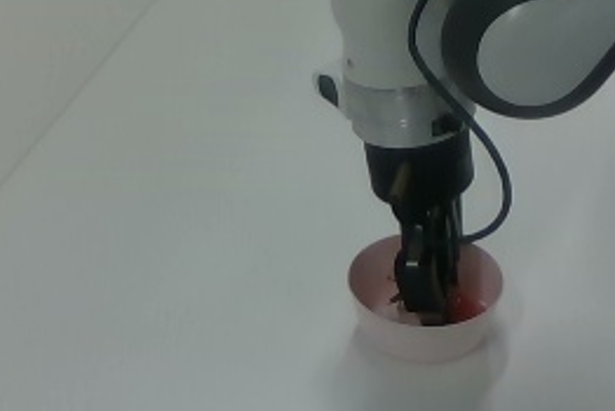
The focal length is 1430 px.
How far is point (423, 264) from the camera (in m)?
0.995
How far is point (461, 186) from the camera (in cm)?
100.0
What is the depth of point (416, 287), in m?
1.014
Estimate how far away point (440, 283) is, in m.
1.042
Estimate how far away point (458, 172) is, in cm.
99.3
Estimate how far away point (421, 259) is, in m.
1.008
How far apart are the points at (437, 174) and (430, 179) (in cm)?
0.6
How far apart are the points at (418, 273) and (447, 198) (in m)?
0.056
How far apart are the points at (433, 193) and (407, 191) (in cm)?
1.8
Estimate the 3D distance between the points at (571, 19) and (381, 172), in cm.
22.1
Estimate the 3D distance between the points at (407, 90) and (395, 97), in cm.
0.9
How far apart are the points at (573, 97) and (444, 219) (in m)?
0.204
